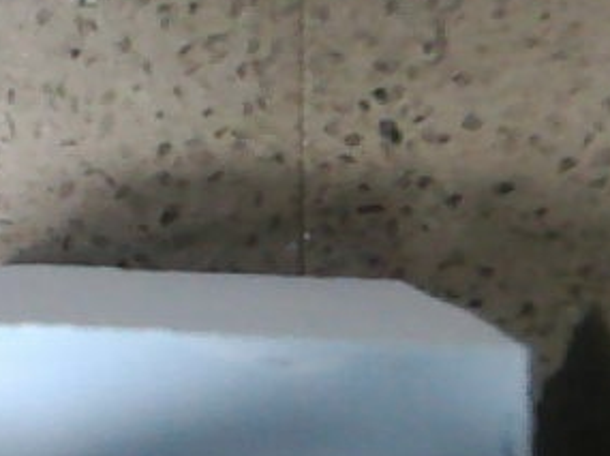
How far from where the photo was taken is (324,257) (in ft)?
0.52

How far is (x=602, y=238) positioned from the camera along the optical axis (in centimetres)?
16.3

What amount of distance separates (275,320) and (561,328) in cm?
6.7

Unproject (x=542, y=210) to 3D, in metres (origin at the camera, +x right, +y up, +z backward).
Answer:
(0.035, 0.003, -0.162)

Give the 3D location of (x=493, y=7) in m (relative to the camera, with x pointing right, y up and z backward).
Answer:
(0.028, 0.033, -0.160)

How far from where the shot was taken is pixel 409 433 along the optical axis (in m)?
0.10

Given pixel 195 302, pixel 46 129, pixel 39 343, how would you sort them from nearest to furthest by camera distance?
pixel 39 343 < pixel 195 302 < pixel 46 129

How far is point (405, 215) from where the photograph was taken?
0.16 m

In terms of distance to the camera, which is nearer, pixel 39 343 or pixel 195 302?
pixel 39 343

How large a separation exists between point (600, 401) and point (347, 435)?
2.9cm

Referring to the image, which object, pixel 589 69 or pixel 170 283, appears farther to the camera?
pixel 589 69

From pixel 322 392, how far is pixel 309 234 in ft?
0.20

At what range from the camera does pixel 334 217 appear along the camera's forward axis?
6.21 inches

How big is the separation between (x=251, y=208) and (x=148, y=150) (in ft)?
0.06

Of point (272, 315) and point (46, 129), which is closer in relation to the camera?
point (272, 315)

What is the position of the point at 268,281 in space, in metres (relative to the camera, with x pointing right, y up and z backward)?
(-0.005, -0.007, -0.148)

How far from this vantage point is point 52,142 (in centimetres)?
15.2

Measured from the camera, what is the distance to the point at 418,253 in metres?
0.16

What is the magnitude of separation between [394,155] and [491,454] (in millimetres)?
66

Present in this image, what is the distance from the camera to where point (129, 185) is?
0.15 metres

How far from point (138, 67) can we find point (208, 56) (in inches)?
0.42

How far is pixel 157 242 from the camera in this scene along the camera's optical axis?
15.4cm

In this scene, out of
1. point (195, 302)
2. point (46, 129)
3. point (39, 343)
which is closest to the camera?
point (39, 343)
